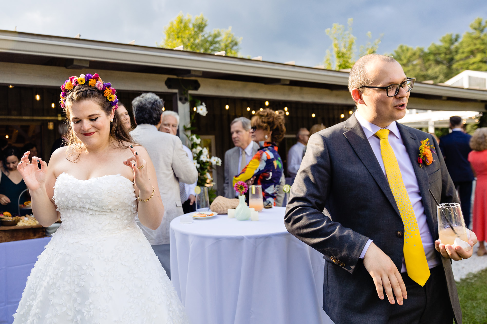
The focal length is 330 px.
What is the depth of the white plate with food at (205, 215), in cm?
279.3
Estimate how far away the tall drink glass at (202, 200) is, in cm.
298.4
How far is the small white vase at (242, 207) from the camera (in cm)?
265.2
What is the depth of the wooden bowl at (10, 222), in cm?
331.1
